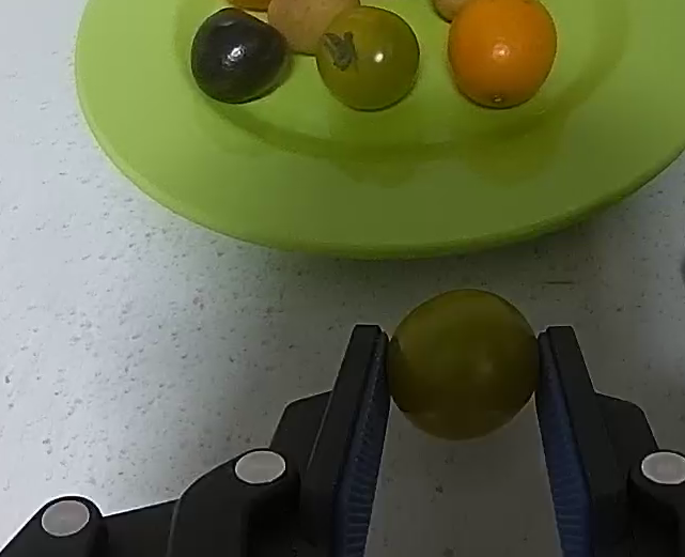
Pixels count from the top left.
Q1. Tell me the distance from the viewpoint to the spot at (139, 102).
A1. That's 17.7 centimeters.

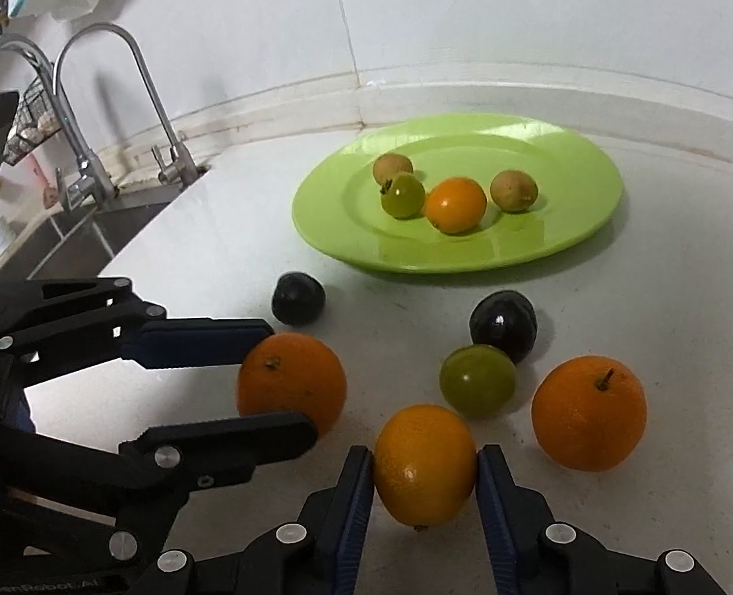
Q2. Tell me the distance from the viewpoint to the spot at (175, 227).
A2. That's 34.8 centimeters.

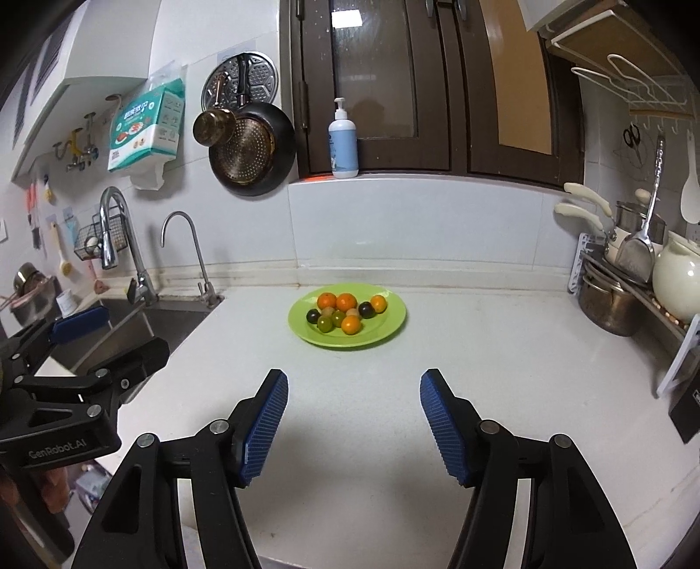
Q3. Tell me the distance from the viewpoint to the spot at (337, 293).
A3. That's 56.1 centimeters.

